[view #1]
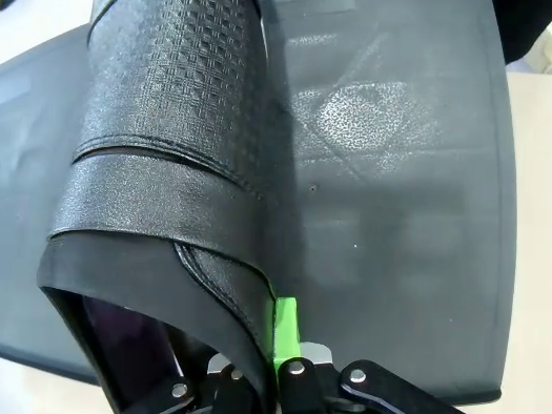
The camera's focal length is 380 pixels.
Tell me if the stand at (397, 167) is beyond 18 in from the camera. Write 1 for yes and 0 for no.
0

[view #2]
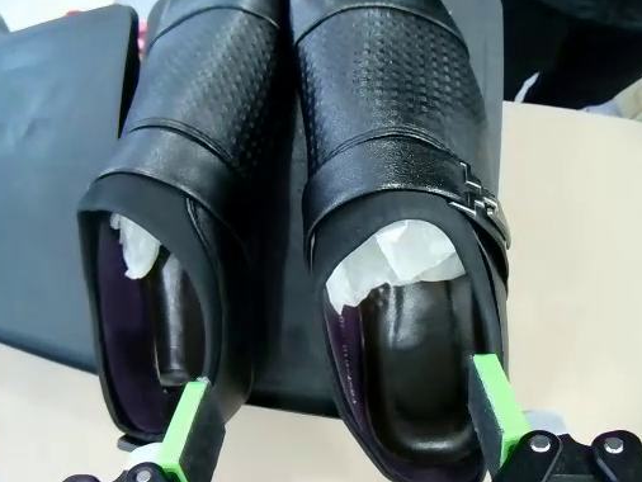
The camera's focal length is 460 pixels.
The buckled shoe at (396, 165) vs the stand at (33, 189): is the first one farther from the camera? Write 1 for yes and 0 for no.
0

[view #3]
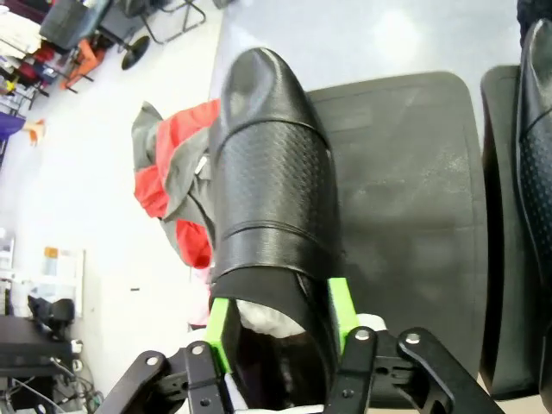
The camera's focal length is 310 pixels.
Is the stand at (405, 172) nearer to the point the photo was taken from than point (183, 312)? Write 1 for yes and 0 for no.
1

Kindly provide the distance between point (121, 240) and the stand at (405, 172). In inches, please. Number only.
77.6

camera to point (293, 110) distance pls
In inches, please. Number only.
7.8

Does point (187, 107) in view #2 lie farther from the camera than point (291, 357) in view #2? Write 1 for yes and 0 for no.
0

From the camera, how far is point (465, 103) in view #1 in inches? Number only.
6.7

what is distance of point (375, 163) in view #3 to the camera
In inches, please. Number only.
8.3

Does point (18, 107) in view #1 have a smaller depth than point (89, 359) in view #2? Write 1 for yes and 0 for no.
1

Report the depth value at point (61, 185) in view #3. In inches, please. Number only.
95.9

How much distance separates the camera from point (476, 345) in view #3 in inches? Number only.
7.2

